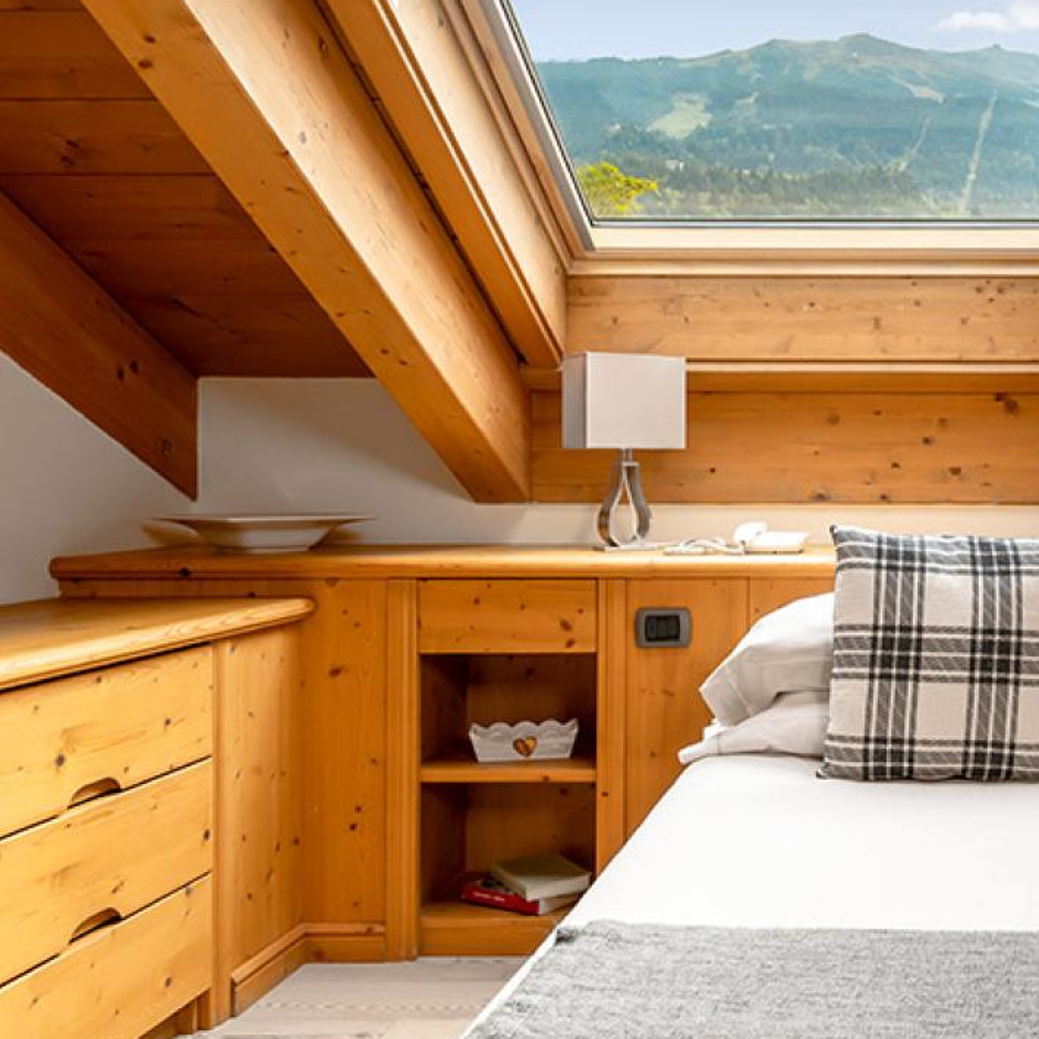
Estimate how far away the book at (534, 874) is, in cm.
335.0
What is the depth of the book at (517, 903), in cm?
330.1
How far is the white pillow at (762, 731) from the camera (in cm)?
270.1
